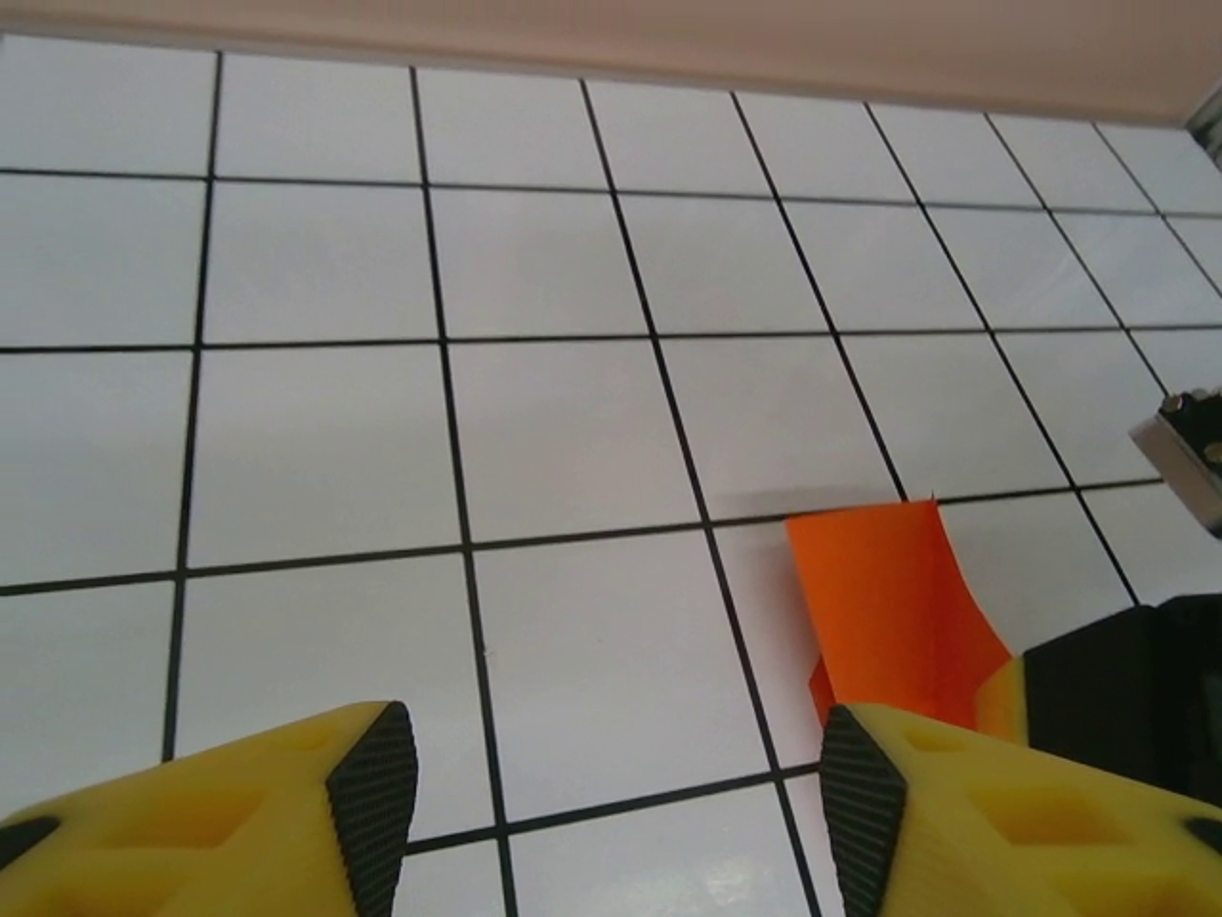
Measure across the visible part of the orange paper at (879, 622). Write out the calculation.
True size ≈ 6.8 cm
Endpoints: (816, 632), (979, 607)
Size in the image = √((979 − 816)² + (632 − 607)²) = 165 px
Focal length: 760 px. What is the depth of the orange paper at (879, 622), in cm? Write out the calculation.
Distance from the camera = focal length × true size ÷ size in the image = 760 × 6.8 ÷ 165 = 31.3 cm
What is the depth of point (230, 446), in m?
0.290
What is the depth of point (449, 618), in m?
0.275
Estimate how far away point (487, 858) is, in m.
0.239
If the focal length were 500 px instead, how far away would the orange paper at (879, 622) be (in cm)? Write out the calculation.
Distance from the camera = focal length × true size ÷ size in the image = 500 × 6.8 ÷ 165 = 20.6 cm
